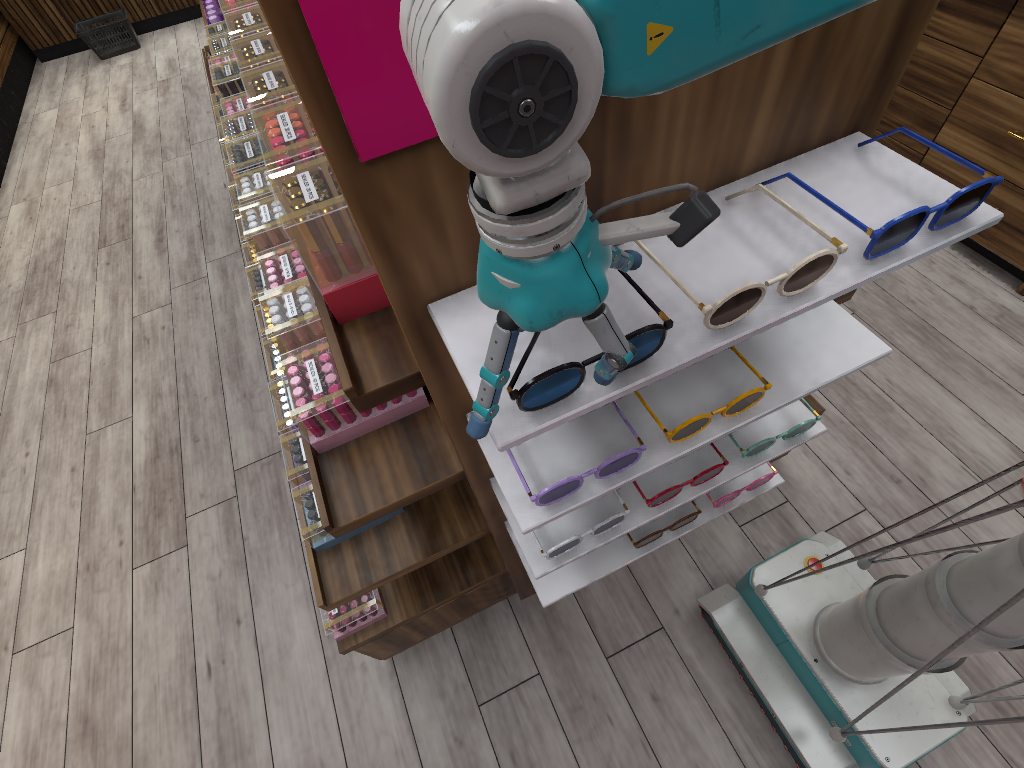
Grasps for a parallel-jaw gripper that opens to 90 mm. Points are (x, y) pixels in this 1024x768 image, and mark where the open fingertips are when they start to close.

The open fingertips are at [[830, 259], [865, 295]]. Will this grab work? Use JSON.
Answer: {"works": false, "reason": "finger_hits_object"}

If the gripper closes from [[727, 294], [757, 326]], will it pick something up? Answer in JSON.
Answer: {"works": true}

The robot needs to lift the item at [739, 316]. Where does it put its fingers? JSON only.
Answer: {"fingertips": [[756, 278], [784, 317]]}

